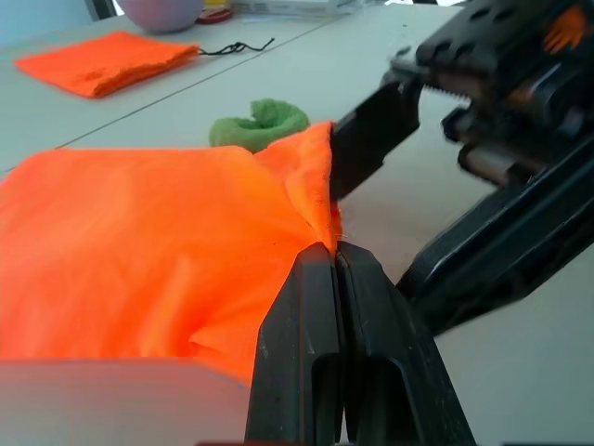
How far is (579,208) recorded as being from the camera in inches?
3.22

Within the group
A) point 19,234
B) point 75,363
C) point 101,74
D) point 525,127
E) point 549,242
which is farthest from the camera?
point 101,74

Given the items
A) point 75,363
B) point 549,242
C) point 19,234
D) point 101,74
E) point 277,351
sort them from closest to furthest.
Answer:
point 277,351, point 549,242, point 75,363, point 19,234, point 101,74

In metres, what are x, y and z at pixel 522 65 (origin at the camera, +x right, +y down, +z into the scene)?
(0.062, -0.043, 0.097)

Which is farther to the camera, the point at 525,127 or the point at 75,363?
the point at 75,363

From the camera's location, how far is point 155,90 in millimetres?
366

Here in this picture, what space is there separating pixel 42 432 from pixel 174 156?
0.126 metres

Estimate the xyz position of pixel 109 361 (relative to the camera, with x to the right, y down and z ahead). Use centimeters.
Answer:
(-6.9, 5.1, 13.5)

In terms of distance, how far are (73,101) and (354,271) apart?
1.252ft

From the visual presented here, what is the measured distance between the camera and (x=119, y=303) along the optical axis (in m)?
0.130

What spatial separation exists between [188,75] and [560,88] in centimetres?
37.6

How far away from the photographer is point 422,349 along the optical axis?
61 millimetres

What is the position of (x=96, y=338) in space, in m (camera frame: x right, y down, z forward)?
(-0.072, 0.041, 0.132)

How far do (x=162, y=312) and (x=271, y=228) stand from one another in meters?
0.046

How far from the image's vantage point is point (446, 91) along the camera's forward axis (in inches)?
4.87

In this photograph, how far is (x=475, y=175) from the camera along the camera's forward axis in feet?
0.460

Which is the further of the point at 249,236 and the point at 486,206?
the point at 249,236

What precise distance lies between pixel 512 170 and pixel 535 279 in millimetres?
49

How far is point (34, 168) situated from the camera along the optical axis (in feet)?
0.639

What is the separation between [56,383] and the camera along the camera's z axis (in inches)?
5.21

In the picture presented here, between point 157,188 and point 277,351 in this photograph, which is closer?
point 277,351

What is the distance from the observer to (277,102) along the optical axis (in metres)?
0.259
